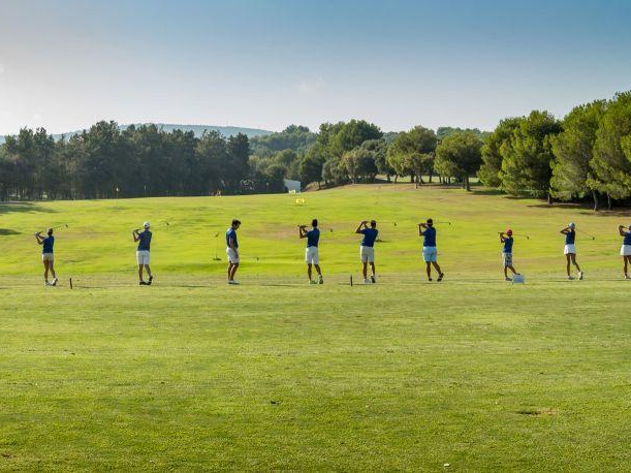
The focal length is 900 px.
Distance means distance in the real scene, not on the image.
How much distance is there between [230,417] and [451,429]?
320 cm

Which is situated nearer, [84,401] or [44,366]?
[84,401]

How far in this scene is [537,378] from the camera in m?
16.3

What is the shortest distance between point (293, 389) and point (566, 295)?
18528mm

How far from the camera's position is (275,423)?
12862 mm

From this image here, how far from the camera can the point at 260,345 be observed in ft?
66.5

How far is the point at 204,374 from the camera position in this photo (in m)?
16.5

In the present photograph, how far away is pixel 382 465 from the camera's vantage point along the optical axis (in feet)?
36.4

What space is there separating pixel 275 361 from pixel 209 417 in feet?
15.8

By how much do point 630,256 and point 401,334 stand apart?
2261 centimetres

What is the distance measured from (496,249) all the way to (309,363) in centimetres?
5468

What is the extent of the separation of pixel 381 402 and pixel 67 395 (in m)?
5.09

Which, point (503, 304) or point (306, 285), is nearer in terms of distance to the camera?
point (503, 304)

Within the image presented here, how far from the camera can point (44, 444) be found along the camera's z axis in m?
11.6

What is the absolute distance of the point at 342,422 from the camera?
42.8 ft

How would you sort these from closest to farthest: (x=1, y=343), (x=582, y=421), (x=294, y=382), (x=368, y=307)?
(x=582, y=421), (x=294, y=382), (x=1, y=343), (x=368, y=307)

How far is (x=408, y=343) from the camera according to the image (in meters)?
20.6

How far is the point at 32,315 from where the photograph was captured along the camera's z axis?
2544cm

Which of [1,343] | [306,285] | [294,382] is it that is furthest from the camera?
[306,285]

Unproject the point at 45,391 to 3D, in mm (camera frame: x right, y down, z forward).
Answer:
(-4459, 2572, 14699)

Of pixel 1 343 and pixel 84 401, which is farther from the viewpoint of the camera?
pixel 1 343

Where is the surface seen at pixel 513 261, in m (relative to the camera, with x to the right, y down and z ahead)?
(13.31, 1.70, 60.84)

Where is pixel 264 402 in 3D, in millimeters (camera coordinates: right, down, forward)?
(-802, 2625, 14191)
